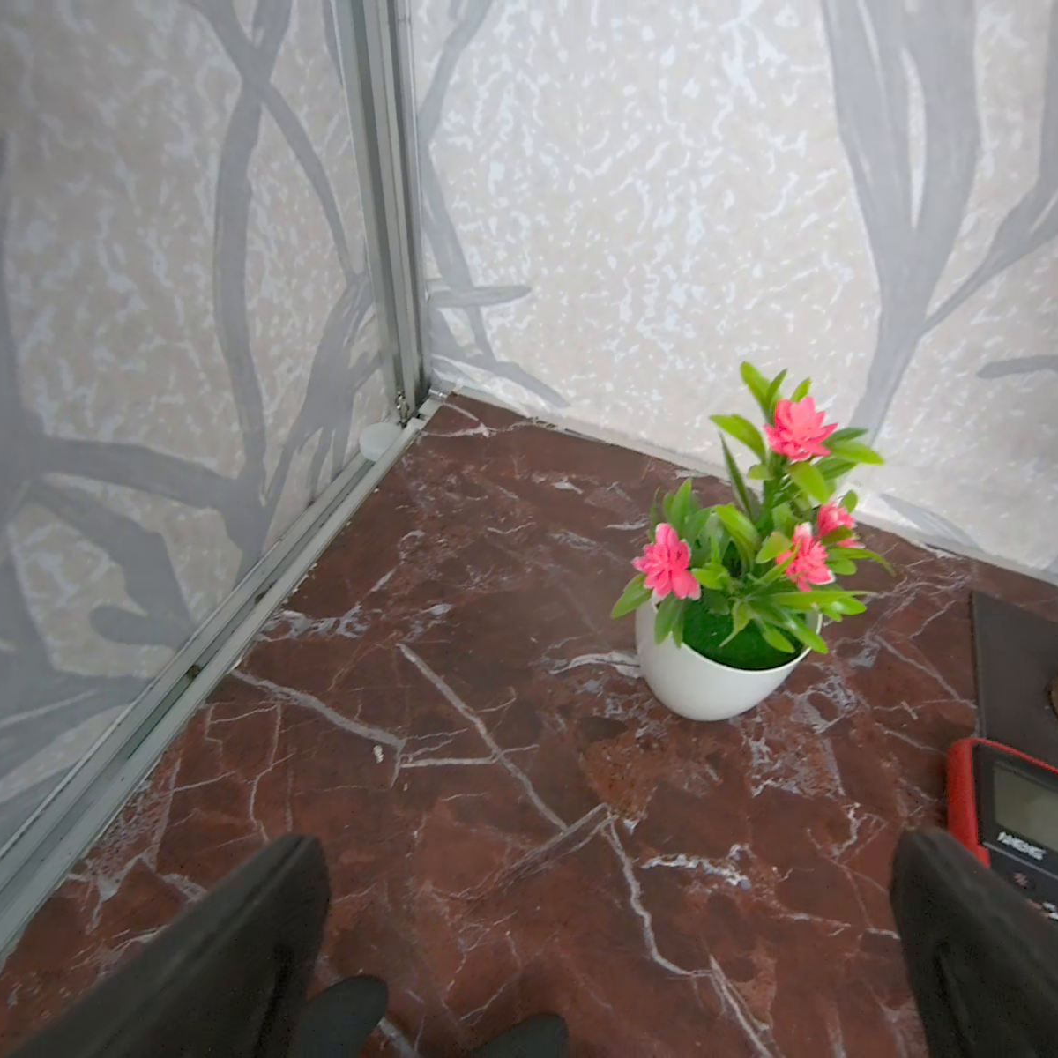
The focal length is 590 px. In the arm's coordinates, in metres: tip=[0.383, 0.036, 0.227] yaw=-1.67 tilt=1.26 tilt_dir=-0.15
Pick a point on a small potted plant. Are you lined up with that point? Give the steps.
Small potted plant: pixel (731, 597)
Where the gripper would land if lowered vertically: (525, 1037)
Offset right in the picture ≈ 0.073 m
Offset up in the picture ≈ 0.135 m
Picture right, in the arm's axes = (cos(yaw), sin(yaw)) = (cos(-1.67), sin(-1.67)) = (-0.099, -0.995)
Picture up, in the arm's axes = (-sin(yaw), cos(yaw)) = (0.995, -0.099)
Move = offset right * picture right + offset up * picture up = 0.073 * (-0.099, -0.995) + 0.135 * (0.995, -0.099) = (0.127, -0.086) m
Target = tip + move = (0.383, 0.036) + (0.127, -0.086) = (0.510, -0.050) m
Distance to move = sqrt(0.127^2 + (-0.086)^2) = 0.153 m
Lined up (within 0.02 m)? 0.153 >= 0.02, so no
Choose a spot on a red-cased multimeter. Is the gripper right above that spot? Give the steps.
Red-cased multimeter: pixel (1037, 824)
Where the gripper would land if lowered vertically: (525, 1037)
Offset right in the picture ≈ 0.260 m
Offset up in the picture ≈ 0.084 m
Picture right, in the arm's axes = (cos(yaw), sin(yaw)) = (cos(-1.67), sin(-1.67)) = (-0.099, -0.995)
Picture up, in the arm's axes = (-sin(yaw), cos(yaw)) = (0.995, -0.099)
Move = offset right * picture right + offset up * picture up = 0.260 * (-0.099, -0.995) + 0.084 * (0.995, -0.099) = (0.058, -0.267) m
Target = tip + move = (0.383, 0.036) + (0.058, -0.267) = (0.441, -0.231) m
Distance to move = sqrt(0.058^2 + (-0.267)^2) = 0.273 m
Lined up (within 0.02 m)? 0.273 >= 0.02, so no
